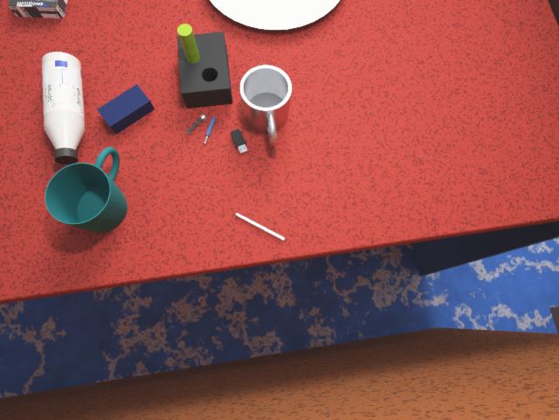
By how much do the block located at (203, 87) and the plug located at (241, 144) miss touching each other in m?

0.05

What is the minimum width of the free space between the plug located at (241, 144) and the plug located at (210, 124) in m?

0.03

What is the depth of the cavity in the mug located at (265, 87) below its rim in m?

0.06

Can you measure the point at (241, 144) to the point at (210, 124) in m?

0.06

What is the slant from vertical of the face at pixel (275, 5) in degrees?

85

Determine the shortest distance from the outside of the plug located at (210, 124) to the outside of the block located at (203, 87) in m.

0.02

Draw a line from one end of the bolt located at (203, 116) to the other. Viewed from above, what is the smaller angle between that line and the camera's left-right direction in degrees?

50

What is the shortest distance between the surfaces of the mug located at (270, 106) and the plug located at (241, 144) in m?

0.02

